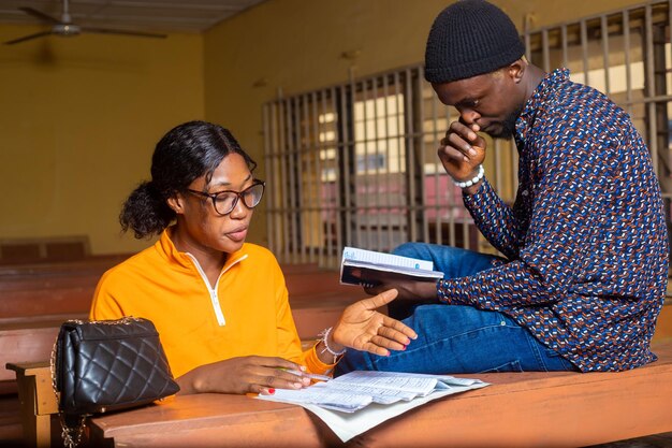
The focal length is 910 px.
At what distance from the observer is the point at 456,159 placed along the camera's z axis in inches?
95.3

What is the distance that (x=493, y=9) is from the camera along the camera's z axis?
2197mm

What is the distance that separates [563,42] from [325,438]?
3.83 meters

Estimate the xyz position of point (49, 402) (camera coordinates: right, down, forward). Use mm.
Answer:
(-678, 422, 2162)

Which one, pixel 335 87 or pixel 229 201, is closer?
pixel 229 201

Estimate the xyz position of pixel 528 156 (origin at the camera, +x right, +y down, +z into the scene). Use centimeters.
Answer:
(45, -16, 213)

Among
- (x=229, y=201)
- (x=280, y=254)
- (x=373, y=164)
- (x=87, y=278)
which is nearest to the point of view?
(x=229, y=201)

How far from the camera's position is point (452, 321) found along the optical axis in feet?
7.10

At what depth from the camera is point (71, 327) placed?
174 centimetres

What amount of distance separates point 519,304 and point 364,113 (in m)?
5.14

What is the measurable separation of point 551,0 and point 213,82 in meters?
5.44

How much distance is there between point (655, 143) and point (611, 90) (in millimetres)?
483

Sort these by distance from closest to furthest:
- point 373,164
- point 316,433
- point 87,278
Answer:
point 316,433
point 87,278
point 373,164

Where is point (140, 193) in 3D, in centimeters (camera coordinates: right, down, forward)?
(-54, -8, 252)

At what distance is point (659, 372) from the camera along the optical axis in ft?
7.34

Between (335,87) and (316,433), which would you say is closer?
(316,433)

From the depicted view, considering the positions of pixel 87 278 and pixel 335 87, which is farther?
pixel 335 87

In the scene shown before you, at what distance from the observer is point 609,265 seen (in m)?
2.05

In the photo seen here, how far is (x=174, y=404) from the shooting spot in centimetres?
194

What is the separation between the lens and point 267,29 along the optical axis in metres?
8.79

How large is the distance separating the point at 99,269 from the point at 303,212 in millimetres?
3021

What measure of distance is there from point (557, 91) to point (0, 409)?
98.0 inches

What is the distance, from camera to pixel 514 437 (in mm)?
2076
